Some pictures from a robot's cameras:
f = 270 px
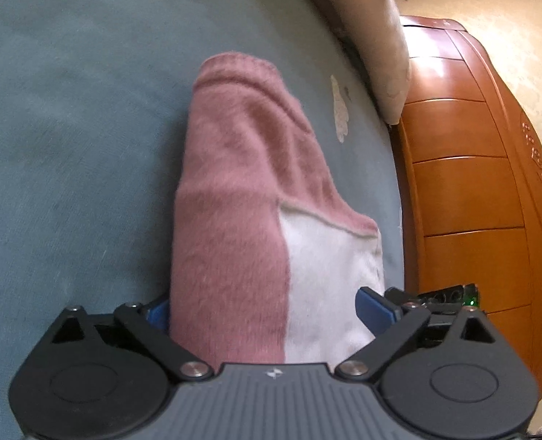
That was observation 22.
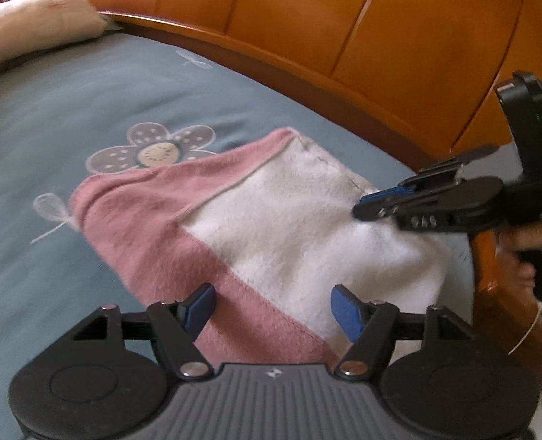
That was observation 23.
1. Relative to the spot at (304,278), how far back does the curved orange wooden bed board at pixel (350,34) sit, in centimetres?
22 centimetres
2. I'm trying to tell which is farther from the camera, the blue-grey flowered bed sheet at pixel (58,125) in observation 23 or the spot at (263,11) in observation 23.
the spot at (263,11) in observation 23
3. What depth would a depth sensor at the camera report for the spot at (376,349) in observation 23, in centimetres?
7 centimetres
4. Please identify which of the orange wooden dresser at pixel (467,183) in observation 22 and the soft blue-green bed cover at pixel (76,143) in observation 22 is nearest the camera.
the soft blue-green bed cover
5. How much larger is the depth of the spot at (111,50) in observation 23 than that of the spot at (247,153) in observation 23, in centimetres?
21 centimetres
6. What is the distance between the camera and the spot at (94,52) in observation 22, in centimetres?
10 centimetres
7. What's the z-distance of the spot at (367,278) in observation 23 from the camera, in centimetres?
17 centimetres
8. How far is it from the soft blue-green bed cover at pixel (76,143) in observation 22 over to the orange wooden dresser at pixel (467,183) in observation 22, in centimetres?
94 centimetres
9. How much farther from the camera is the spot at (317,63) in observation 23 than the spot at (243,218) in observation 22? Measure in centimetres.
33 centimetres
